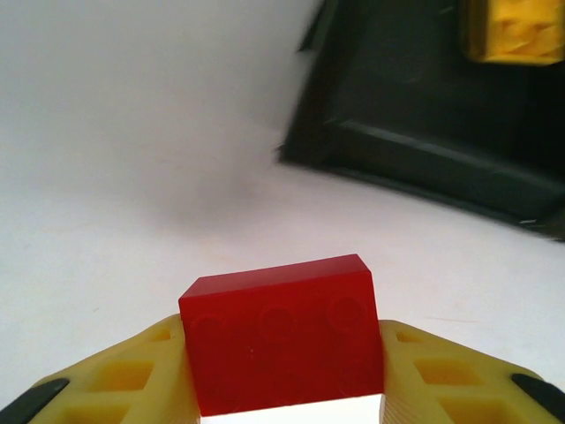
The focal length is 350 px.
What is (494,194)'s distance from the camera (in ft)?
0.420

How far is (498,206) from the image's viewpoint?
0.131 meters

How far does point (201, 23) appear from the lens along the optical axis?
0.144 m

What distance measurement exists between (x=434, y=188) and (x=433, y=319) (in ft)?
0.245

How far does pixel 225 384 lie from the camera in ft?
0.275

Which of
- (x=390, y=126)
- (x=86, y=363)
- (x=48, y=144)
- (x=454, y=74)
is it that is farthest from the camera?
(x=454, y=74)

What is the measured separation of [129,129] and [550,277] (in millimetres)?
215

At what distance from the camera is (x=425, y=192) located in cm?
13.0

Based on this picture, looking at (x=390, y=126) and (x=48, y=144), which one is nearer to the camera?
(x=390, y=126)

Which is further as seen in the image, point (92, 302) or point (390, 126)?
point (92, 302)

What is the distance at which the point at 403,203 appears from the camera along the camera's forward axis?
16.2cm

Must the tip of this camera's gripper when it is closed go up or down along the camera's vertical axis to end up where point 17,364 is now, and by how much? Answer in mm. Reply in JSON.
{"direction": "down", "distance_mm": 28}

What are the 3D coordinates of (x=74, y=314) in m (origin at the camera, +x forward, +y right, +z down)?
(0.144, -0.087, 0.043)

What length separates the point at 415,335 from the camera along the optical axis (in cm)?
8.0

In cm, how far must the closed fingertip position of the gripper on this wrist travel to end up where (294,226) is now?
6.8

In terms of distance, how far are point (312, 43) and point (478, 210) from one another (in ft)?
0.323

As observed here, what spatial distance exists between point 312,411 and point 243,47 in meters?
0.167

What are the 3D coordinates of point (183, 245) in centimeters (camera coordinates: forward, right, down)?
(14.9, -4.3, 1.4)

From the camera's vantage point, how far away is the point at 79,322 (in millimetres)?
144

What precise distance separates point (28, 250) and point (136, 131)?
0.065m

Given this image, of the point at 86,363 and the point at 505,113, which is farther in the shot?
the point at 505,113

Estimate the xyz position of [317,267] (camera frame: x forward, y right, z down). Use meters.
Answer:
(0.094, 0.009, 0.015)

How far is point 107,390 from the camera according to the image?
63 mm

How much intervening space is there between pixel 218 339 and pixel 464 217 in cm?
13.7

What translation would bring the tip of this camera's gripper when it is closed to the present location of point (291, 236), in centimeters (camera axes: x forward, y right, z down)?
(6.2, 0.2, -2.4)

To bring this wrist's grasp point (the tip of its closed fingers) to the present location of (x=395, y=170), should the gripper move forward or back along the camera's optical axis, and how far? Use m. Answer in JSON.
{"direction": "forward", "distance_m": 0.030}

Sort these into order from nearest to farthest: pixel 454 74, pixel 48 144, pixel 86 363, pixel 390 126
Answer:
pixel 86 363 → pixel 390 126 → pixel 48 144 → pixel 454 74
